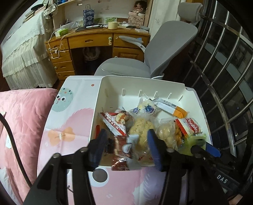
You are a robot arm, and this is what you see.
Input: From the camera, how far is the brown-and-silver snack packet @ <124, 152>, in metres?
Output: 0.159 metres
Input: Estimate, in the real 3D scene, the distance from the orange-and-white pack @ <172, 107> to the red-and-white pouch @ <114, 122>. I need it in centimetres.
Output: 19.4 centimetres
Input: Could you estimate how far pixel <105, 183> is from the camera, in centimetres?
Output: 19.5 centimetres
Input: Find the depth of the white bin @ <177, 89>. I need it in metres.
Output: 0.322 metres
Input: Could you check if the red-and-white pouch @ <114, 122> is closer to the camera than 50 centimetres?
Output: yes
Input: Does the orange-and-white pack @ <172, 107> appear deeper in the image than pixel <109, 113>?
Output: yes
